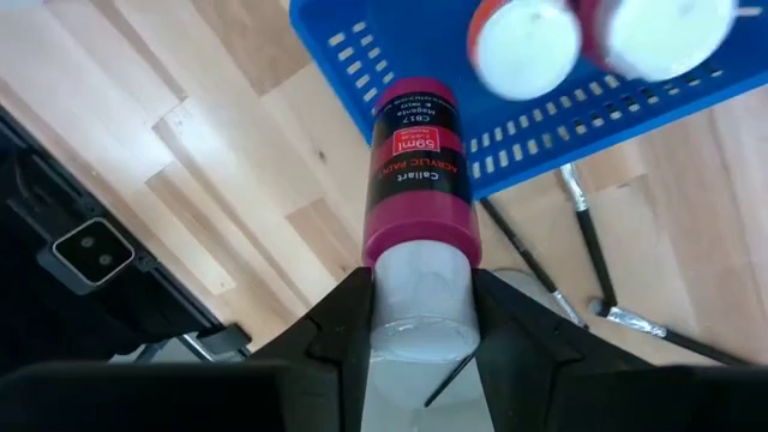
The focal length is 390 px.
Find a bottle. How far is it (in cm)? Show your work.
Location: (423, 234)
Edges: (366, 220), (477, 220)
Size in the image = 477 − 366 = 111 px
Real size ≈ 3.1 cm
Distance = focal length × real size / size in the image = 390 × 3.1 / 111 = 10.9 cm
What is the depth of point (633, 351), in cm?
28.6
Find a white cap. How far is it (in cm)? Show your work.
Location: (425, 330)
Edges: (425, 240), (425, 361)
Size in the image = 361 − 240 = 121 px
Real size ≈ 3.0 cm
Distance = focal length × real size / size in the image = 390 × 3.0 / 121 = 9.7 cm
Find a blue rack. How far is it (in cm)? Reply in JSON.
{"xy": [377, 41], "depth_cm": 20.6}
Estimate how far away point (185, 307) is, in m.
0.374
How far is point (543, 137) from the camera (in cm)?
18.1
